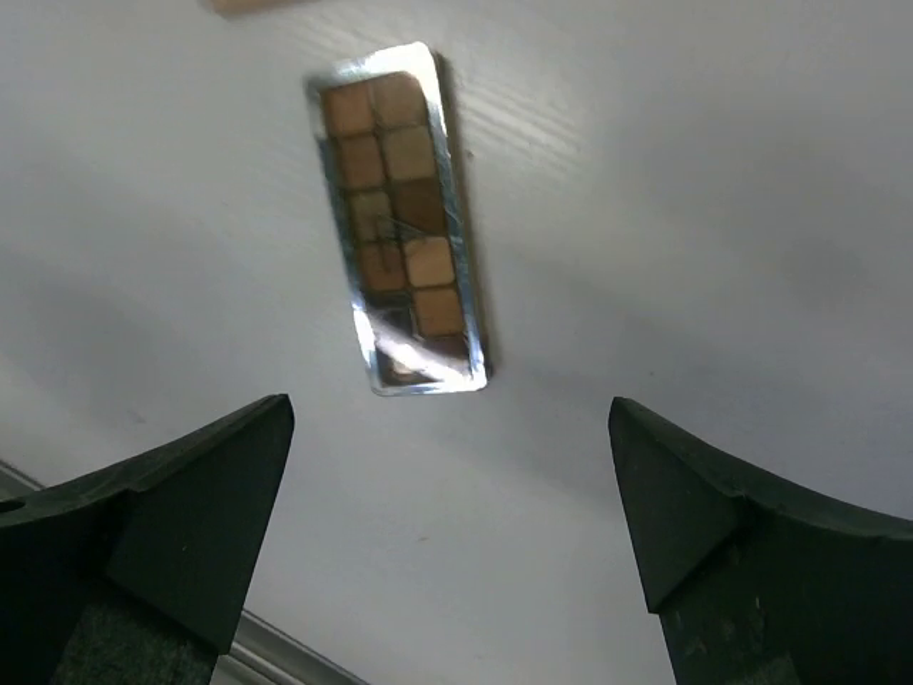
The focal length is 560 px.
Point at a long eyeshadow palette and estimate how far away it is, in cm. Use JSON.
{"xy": [378, 103], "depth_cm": 20.7}
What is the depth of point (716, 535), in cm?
8.4
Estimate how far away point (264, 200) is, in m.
0.235
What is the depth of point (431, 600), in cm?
28.2
